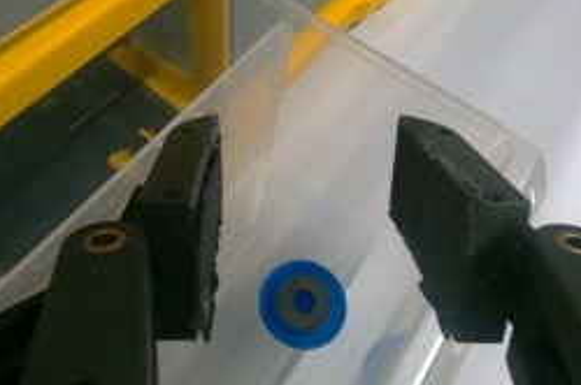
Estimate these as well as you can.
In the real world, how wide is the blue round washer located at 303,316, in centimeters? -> ~2.9 cm
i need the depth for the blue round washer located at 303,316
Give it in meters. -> ~0.165 m
